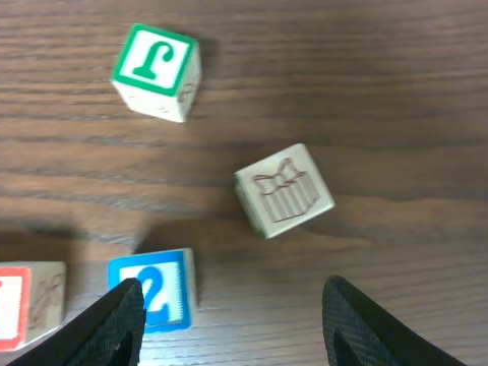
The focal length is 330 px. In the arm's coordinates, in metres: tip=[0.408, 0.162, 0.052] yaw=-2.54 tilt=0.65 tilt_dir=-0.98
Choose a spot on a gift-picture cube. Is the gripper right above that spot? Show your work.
Gift-picture cube: pixel (156, 72)
Spot straight below the gripper: (227, 284)
Error right in the image: about -0.032 m
Error up in the image: about 0.089 m
Image right, in the arm's axes = (cos(yaw), sin(yaw)) = (cos(-2.54), sin(-2.54)) = (-0.824, -0.566)
Image up, in the arm's axes = (-sin(yaw), cos(yaw)) = (0.566, -0.824)
Move = error right * image right + error up * image up = -0.032 * (-0.824, -0.566) + 0.089 * (0.566, -0.824) = (0.077, -0.055) m
Goal = tip + move = (0.408, 0.162) + (0.077, -0.055) = (0.485, 0.107) m
Length of the move = sqrt(0.077^2 + (-0.055)^2) = 0.095 m
Lined up (within 0.02 m)? 0.095 >= 0.02, so no
